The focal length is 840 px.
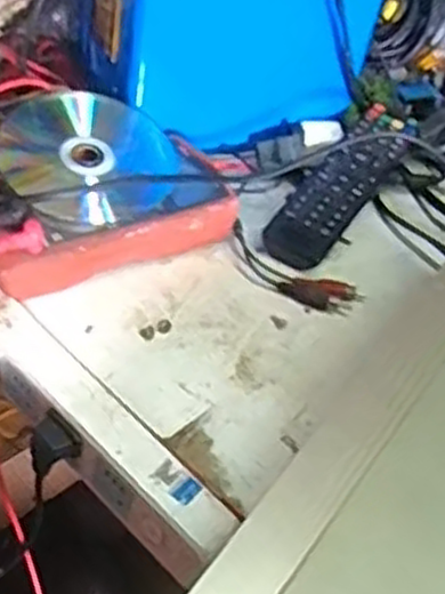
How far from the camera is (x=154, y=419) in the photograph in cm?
46.2

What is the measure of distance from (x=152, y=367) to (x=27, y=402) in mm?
78

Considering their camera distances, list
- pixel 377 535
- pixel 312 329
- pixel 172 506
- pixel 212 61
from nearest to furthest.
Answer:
pixel 377 535
pixel 172 506
pixel 312 329
pixel 212 61

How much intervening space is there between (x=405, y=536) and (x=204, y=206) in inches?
9.72

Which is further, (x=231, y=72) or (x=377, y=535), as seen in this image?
(x=231, y=72)

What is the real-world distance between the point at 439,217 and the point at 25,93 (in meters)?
0.304

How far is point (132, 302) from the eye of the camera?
1.703 ft

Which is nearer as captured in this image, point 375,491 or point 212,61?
point 375,491

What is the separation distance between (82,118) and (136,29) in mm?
64

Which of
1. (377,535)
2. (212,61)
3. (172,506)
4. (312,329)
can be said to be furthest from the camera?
(212,61)

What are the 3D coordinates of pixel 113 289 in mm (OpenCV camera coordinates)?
(-69, -4, 524)

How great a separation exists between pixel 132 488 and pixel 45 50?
14.43 inches

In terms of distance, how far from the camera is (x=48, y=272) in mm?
499

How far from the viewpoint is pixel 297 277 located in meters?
0.552

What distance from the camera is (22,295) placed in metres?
0.503

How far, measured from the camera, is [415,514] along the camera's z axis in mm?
387

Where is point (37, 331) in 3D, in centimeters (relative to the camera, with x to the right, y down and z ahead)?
(-11.1, 2.1, 49.2)

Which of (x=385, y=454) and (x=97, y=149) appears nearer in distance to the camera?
(x=385, y=454)

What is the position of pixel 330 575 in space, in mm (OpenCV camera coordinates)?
(46, 120, 359)

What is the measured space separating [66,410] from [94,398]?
1.8 cm

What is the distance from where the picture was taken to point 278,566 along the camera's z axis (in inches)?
14.04

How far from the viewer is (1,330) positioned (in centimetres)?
48.5

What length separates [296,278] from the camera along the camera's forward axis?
21.71 inches
